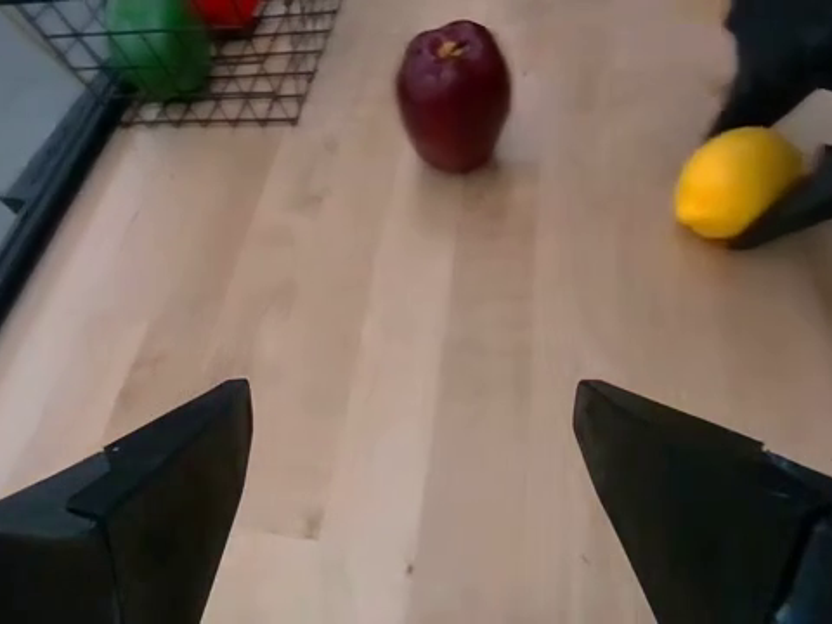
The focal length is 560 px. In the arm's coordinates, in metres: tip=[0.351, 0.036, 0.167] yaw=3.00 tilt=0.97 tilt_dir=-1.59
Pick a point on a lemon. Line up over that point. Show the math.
Lemon: pixel (744, 167)
Where the gripper would land: (458, 581)
Offset right in the picture ≈ 0.163 m
Offset up in the picture ≈ 0.178 m
Picture right, in the arm's axes = (cos(yaw), sin(yaw)) = (cos(3.00), sin(3.00)) = (-0.990, 0.141)
Picture up, in the arm's axes = (-sin(yaw), cos(yaw)) = (-0.141, -0.990)
Move = offset right · picture right + offset up · picture up = 0.163 · (-0.990, 0.141) + 0.178 · (-0.141, -0.990) = (-0.186, -0.153) m
Target = tip + move = (0.351, 0.036) + (-0.186, -0.153) = (0.165, -0.117) m
Distance to move = √((-0.186)² + (-0.153)²) = 0.241 m
Lined up before moving (within 0.02 m)? 0.241 ≥ 0.02, so no
